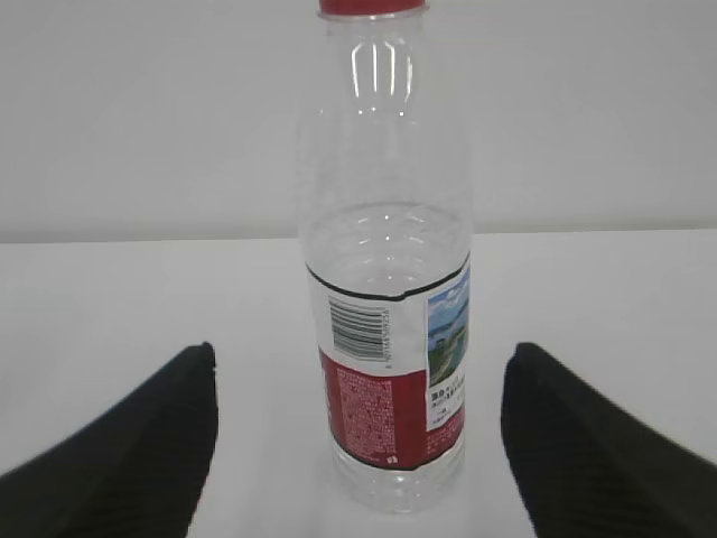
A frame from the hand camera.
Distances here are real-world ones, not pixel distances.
Give me the direct distance from the spot at pixel x=245, y=414 to the spot at pixel x=514, y=214. Answer: The distance is about 10.4 inches.
Please compare the spot at pixel x=365, y=482 and the spot at pixel x=287, y=214 and say which is nearer to the camera. Answer: The spot at pixel x=365, y=482 sits closer.
Can you measure the spot at pixel x=203, y=336 to the spot at pixel x=424, y=52? Answer: The distance is about 9.5 inches.
Who's closer to the camera, the spot at pixel x=245, y=414 or the spot at pixel x=514, y=214? Answer: the spot at pixel x=245, y=414
Is it the case that the spot at pixel x=424, y=52 lies farther from the camera than the spot at pixel x=320, y=383? Answer yes or no. Answer: Yes.
